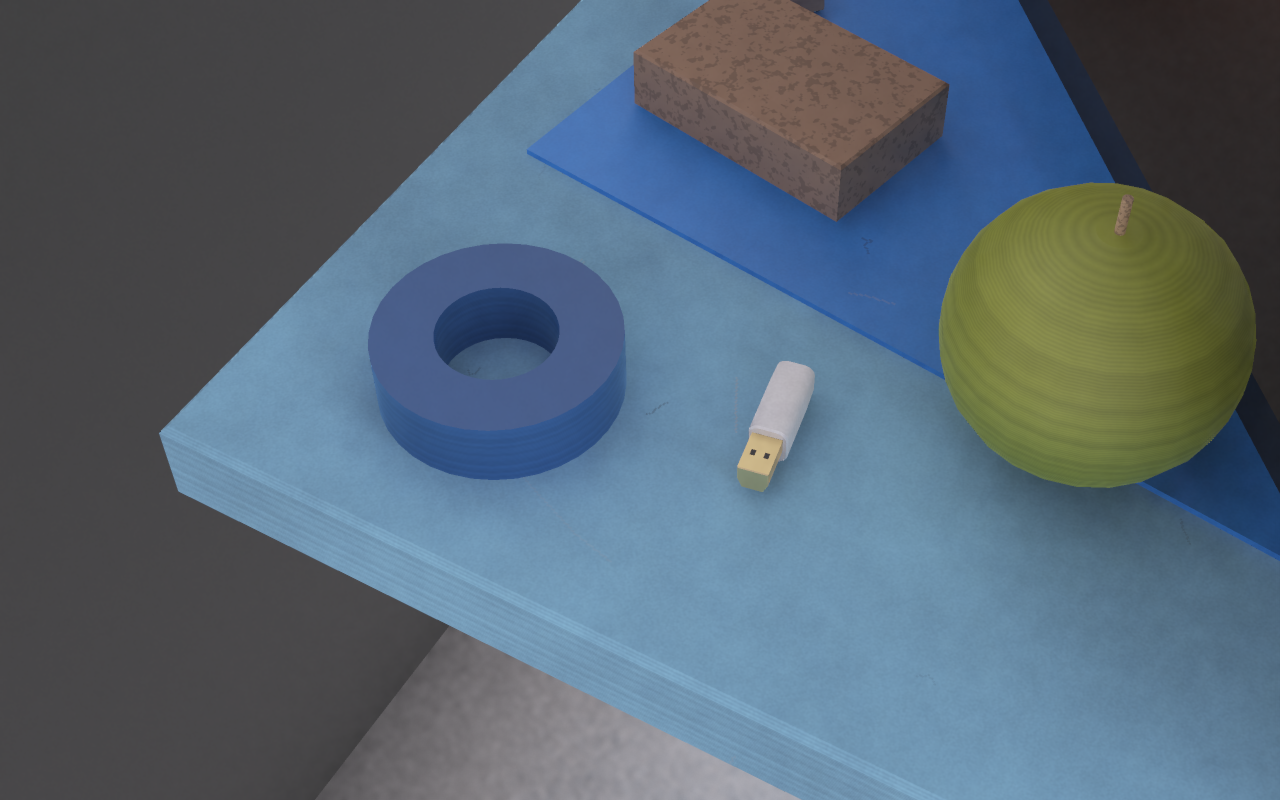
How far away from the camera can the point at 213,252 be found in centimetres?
104.1

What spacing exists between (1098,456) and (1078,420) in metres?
0.01

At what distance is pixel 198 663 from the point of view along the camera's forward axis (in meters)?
1.20

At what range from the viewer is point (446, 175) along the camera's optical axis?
530 millimetres

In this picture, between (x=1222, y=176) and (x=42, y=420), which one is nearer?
(x=1222, y=176)

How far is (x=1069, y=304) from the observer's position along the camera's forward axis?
0.40 metres

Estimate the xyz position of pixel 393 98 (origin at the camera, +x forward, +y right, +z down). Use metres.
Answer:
(1.149, -0.155, -0.190)

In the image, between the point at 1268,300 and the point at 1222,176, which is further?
the point at 1222,176

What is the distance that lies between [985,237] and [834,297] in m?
0.07

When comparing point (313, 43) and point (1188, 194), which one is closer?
point (1188, 194)

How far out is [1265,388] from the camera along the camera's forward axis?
1.471 ft

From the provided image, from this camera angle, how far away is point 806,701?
412 millimetres

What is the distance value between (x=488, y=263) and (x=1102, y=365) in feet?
0.54

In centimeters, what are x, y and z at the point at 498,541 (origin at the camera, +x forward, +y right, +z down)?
(44.3, -3.4, 3.4)

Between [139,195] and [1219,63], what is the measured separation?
0.61 metres

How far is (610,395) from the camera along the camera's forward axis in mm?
458

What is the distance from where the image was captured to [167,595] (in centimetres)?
113.4
